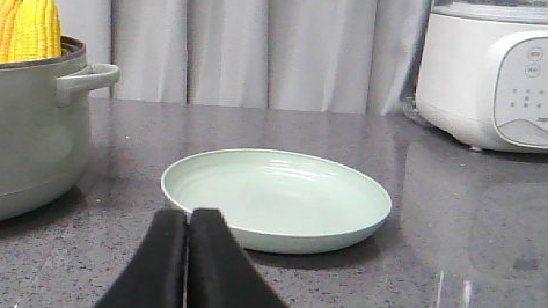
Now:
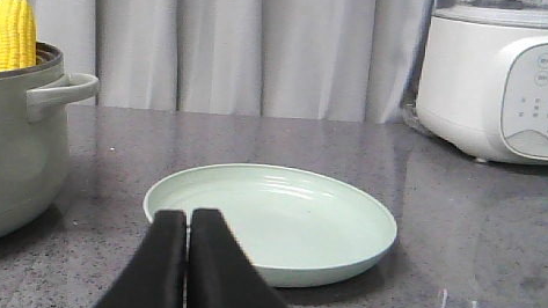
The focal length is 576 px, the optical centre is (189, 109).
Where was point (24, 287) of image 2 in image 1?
[56, 252]
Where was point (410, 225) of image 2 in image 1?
[406, 204]
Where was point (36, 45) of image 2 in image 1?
[61, 38]
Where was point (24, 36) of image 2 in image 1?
[51, 30]
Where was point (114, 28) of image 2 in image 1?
[127, 24]
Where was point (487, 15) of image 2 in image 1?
[481, 11]
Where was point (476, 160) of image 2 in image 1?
[471, 148]
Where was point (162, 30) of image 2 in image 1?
[174, 26]
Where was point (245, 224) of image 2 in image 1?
[252, 201]
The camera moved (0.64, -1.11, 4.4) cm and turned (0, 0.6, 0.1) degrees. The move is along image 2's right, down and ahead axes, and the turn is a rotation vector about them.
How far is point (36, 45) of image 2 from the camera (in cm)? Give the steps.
Same point in image 1: (61, 38)
Lens distortion: small
Without the rotation = (61, 38) rotated by (0, -0.6, -0.1) degrees = (55, 38)
Parallax in x = 55 − 36 = 19 px
Pixels from centre = 55 − 189 = -134 px
Depth = (focal length × move right − pixels from centre × move ahead) ÷ parallax = (576 × 0.64 − (-134) × 4.4) ÷ 19 = (368.64 − (-589.6)) ÷ 19 = 958.24 ÷ 19 = 50.4 cm
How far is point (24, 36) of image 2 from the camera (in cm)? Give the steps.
Same point in image 1: (51, 30)
Lens distortion: small
Without the rotation = (51, 30) rotated by (0, -0.6, -0.1) degrees = (44, 30)
Parallax in x = 44 − 24 = 20 px
Pixels from centre = 44 − 189 = -145 px
Depth = (focal length × move right − pixels from centre × move ahead) ÷ parallax = (576 × 0.64 − (-145) × 4.4) ÷ 20 = (368.64 − (-638)) ÷ 20 = 1006.64 ÷ 20 = 50.3 cm
